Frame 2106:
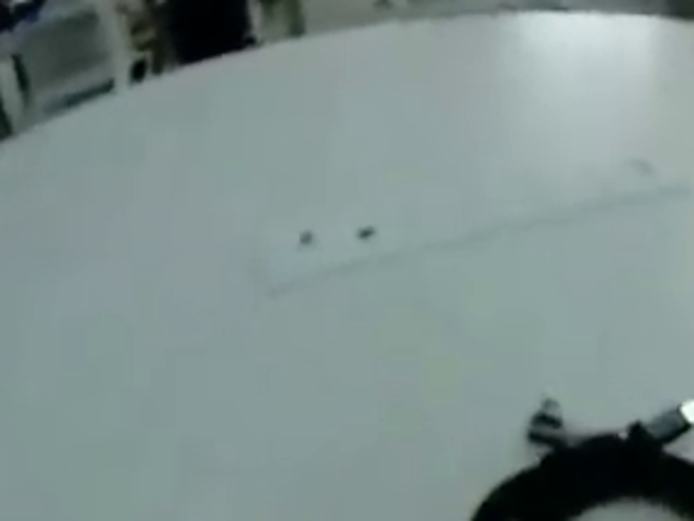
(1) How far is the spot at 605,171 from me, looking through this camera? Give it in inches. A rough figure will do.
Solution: 13 inches.
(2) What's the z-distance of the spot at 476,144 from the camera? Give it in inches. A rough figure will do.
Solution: 14 inches.
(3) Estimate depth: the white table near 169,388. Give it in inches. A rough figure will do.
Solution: 9 inches.
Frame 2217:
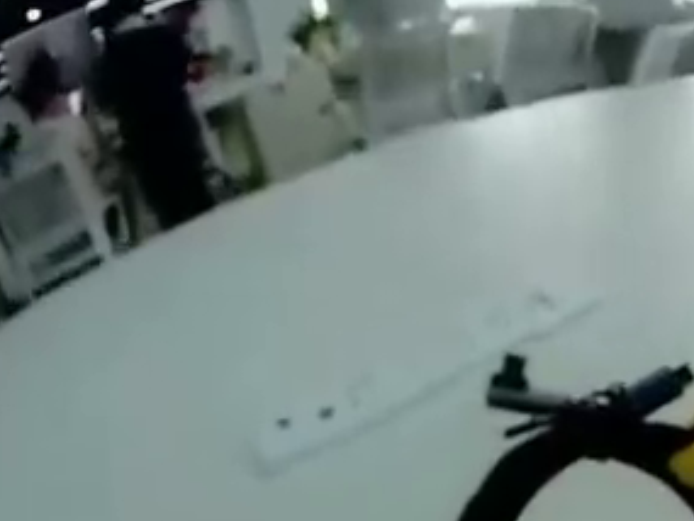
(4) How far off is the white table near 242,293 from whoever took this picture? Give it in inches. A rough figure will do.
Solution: 23 inches.
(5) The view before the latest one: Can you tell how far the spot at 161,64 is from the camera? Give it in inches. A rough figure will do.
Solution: 94 inches.
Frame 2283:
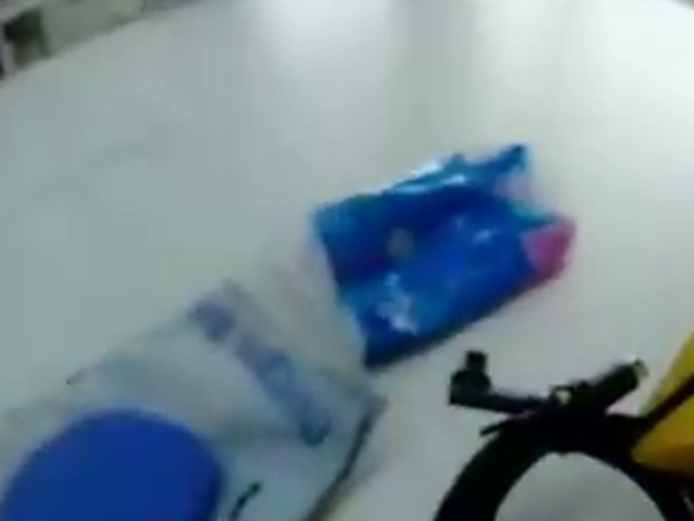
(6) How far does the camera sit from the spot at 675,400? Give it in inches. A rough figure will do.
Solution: 5 inches.
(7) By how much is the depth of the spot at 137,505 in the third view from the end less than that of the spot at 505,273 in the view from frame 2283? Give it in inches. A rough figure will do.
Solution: 2 inches.
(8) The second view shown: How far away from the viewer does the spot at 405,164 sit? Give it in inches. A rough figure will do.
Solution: 32 inches.
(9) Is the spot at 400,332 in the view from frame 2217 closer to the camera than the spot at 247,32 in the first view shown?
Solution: Yes.
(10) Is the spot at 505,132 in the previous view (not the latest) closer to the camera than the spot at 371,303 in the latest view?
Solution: No.
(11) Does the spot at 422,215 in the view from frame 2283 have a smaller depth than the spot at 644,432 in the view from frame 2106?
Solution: No.
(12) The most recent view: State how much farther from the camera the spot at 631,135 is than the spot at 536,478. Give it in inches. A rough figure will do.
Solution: 9 inches.
